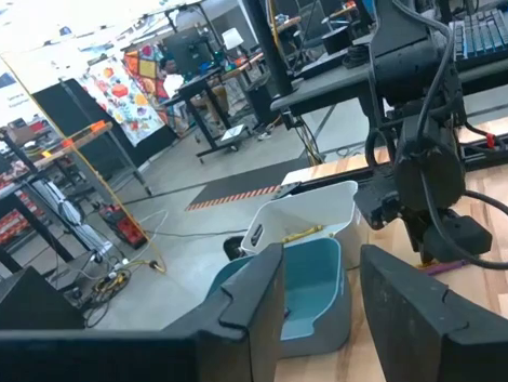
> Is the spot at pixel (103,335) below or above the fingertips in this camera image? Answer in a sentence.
In the camera image, the spot at pixel (103,335) is below the fingertips.
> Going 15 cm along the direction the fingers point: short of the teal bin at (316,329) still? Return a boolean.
True
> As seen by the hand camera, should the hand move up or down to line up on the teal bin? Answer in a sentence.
Shift down, then it points at the teal bin.
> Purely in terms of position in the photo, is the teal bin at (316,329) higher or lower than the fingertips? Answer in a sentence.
The teal bin at (316,329) is lower in the photo.
